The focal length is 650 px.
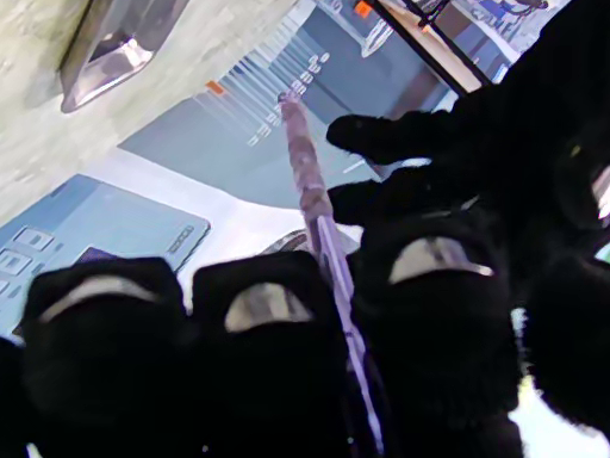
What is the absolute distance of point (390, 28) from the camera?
1253 mm

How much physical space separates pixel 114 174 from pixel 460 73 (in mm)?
837

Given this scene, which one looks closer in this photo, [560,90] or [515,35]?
[560,90]

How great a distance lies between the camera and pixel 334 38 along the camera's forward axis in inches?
48.41

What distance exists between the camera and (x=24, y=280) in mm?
644

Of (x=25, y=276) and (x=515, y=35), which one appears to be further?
(x=515, y=35)

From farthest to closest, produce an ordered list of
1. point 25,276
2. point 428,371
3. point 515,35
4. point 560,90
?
point 515,35, point 25,276, point 560,90, point 428,371

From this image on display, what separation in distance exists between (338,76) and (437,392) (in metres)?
1.119

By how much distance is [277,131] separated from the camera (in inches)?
38.90

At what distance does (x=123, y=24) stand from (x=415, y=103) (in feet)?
2.925

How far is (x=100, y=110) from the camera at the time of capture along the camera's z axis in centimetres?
60.5

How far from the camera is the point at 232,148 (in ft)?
2.996

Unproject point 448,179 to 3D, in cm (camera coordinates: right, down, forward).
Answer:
(5.7, -1.9, 26.0)

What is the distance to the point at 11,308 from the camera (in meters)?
0.620

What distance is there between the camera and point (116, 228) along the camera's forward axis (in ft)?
2.414

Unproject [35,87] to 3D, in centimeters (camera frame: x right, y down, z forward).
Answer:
(-18.0, -9.4, 43.7)

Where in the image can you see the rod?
(330, 274)

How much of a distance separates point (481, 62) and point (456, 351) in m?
1.715
